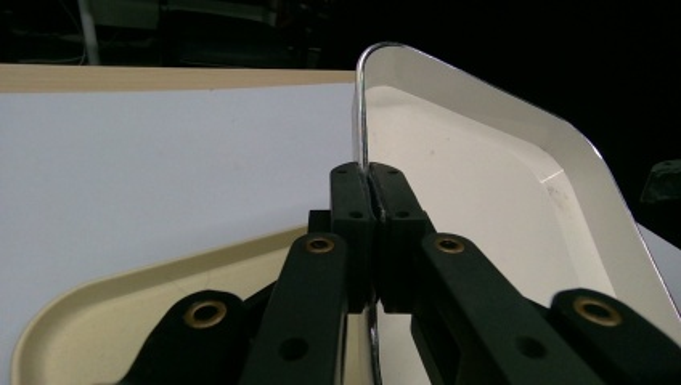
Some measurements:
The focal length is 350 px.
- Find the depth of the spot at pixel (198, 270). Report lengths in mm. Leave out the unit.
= 212
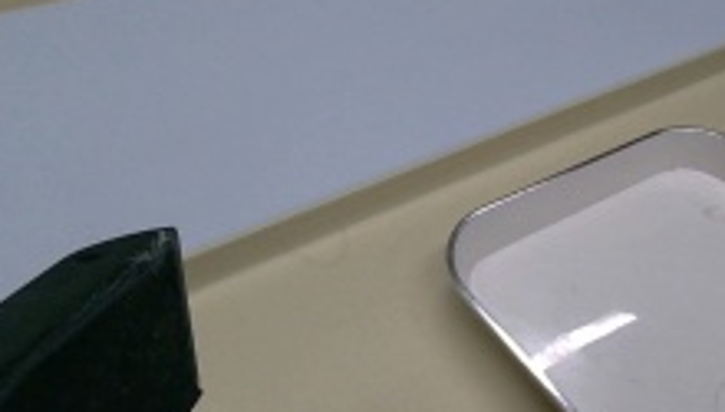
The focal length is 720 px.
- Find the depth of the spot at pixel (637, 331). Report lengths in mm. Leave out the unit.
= 240
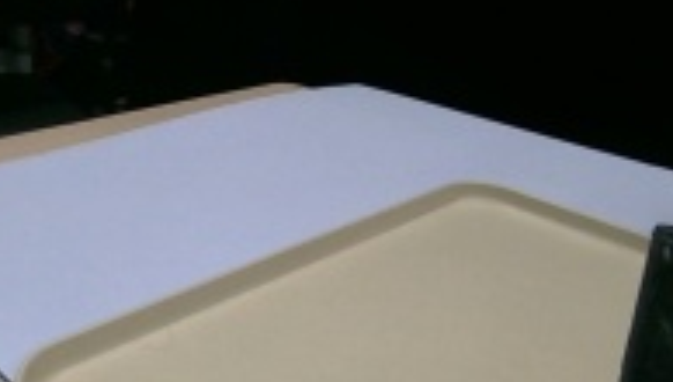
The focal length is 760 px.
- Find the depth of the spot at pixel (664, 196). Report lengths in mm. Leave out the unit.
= 622
